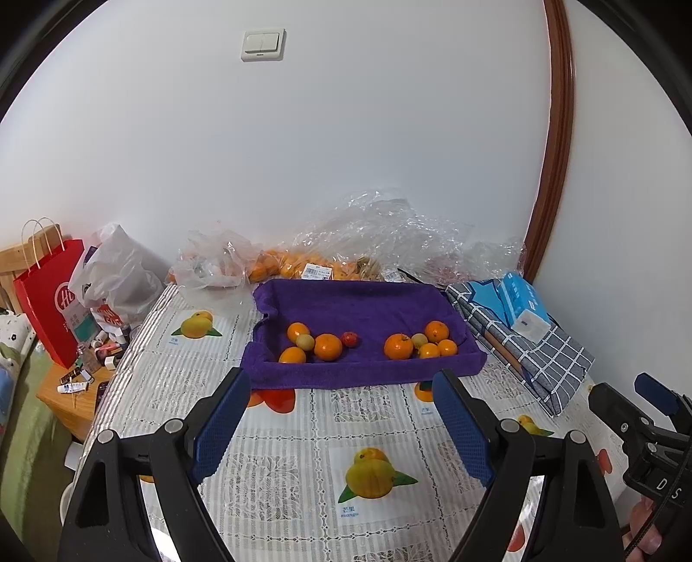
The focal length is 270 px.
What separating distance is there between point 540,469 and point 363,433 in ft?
0.847

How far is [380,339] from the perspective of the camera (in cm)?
42.3

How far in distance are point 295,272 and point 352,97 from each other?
402 millimetres

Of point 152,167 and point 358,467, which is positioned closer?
point 358,467

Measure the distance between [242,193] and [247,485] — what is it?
1.795 ft

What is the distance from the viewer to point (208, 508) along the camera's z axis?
176 mm

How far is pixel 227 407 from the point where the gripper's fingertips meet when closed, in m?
0.061

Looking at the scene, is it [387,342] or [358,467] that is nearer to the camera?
[358,467]

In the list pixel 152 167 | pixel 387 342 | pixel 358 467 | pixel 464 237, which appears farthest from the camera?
pixel 464 237

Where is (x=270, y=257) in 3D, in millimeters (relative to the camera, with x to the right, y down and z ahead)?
(-153, -92, 559)

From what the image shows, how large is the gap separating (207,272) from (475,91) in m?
0.711

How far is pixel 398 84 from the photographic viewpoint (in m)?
0.431

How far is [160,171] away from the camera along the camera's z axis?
46.3cm

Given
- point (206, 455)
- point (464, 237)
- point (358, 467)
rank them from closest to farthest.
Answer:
1. point (206, 455)
2. point (358, 467)
3. point (464, 237)

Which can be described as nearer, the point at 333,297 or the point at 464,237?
the point at 333,297

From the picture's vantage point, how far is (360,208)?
573 millimetres

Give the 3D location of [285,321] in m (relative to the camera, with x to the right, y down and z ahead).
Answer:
(-0.092, 0.037, 0.429)

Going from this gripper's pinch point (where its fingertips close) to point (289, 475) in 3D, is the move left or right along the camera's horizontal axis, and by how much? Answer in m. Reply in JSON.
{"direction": "left", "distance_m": 0.053}

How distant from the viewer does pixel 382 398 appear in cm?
33.1

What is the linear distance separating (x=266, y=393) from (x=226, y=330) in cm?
14.2

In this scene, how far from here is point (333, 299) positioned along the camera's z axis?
49.4 cm

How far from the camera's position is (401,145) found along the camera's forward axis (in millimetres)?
514

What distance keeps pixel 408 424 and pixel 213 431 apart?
283 mm

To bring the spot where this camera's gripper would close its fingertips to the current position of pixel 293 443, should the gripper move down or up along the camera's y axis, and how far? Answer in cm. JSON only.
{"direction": "down", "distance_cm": 12.5}

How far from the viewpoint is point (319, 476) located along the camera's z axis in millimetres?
232

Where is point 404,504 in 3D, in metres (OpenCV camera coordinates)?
(0.064, 0.210, 0.208)

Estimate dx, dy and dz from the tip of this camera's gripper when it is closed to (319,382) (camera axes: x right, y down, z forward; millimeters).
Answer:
(-28, 72, 199)
